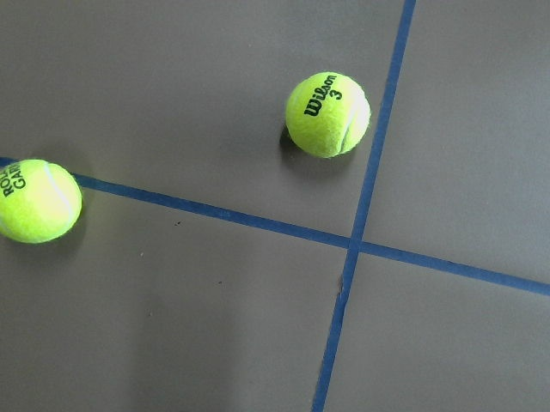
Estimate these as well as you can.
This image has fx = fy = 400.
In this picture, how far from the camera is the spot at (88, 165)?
36.2 cm.
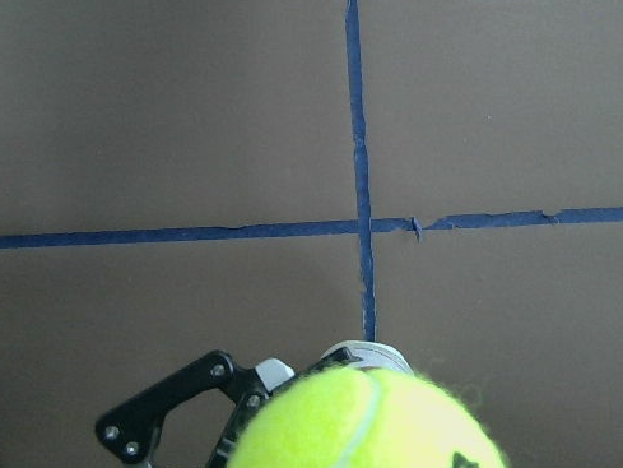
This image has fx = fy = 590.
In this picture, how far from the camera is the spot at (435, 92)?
42.7 cm.
